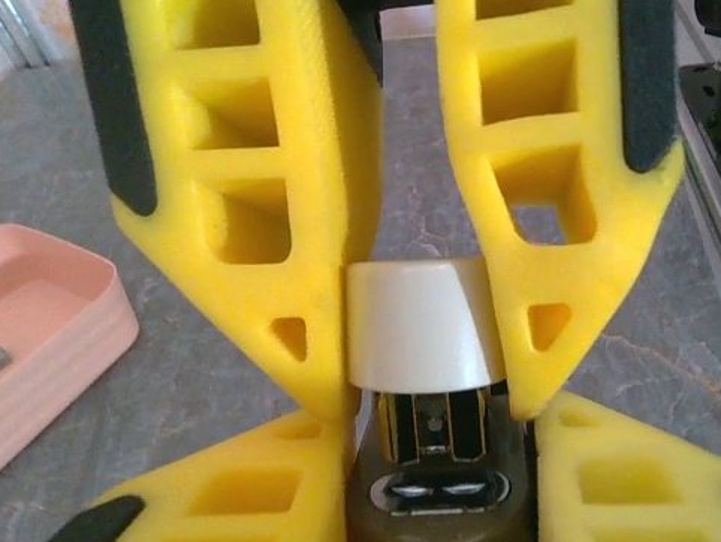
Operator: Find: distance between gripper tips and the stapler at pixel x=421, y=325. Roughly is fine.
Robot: about 3 centimetres
